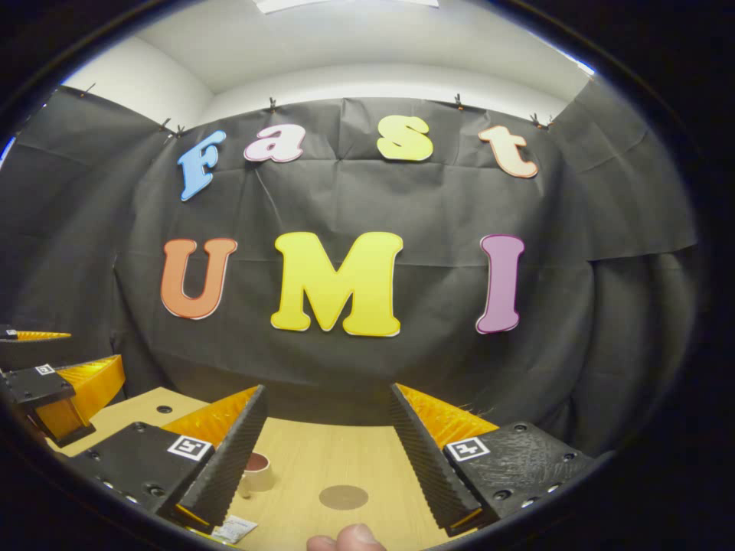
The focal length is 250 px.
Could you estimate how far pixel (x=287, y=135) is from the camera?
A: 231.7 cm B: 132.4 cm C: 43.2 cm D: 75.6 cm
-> D: 75.6 cm
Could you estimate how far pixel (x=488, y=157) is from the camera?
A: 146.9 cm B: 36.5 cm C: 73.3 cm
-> C: 73.3 cm
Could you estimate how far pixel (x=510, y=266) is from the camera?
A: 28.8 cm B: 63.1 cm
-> B: 63.1 cm
